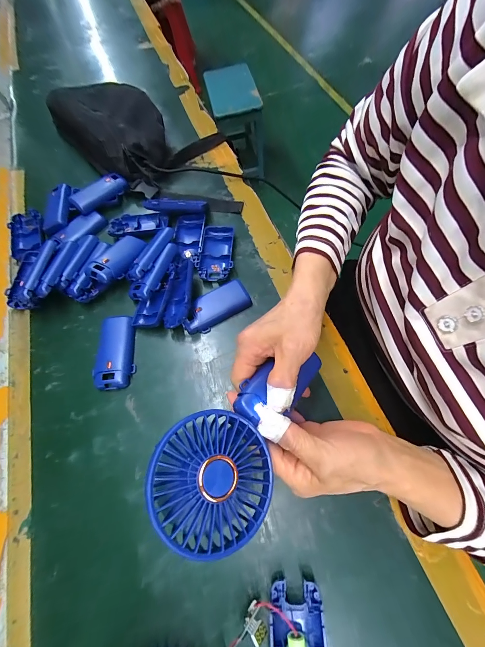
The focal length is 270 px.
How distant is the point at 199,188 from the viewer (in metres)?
0.467

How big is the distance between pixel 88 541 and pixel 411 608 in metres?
0.298

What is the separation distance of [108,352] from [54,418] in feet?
0.312

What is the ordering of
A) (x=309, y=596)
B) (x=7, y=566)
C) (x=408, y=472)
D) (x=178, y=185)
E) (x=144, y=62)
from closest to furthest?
1. (x=408, y=472)
2. (x=309, y=596)
3. (x=7, y=566)
4. (x=178, y=185)
5. (x=144, y=62)

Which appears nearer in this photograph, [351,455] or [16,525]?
[351,455]

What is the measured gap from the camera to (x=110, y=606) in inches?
9.61

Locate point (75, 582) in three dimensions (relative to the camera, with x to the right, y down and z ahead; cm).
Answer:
(-15.7, 24.3, 25.3)

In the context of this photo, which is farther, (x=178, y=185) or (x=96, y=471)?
(x=178, y=185)

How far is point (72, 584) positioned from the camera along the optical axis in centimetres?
25.3

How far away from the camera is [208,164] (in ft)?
1.629

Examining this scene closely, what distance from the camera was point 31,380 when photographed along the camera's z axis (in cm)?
33.7

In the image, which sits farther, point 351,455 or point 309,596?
point 309,596

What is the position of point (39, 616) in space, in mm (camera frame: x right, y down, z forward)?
(-183, 263, 243)

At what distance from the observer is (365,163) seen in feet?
0.920

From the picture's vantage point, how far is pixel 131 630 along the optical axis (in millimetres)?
235

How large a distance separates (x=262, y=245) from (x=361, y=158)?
16.3 centimetres

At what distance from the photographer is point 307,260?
0.256 meters

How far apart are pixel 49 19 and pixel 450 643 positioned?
237.1 centimetres

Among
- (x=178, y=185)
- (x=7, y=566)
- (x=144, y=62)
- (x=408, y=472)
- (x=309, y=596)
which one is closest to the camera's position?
(x=408, y=472)

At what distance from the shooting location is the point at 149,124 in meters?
0.498

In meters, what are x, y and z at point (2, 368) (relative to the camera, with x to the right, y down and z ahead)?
(-0.308, 0.058, 0.346)

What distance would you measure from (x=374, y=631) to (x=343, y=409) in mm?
178

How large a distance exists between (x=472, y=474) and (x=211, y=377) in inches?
9.99
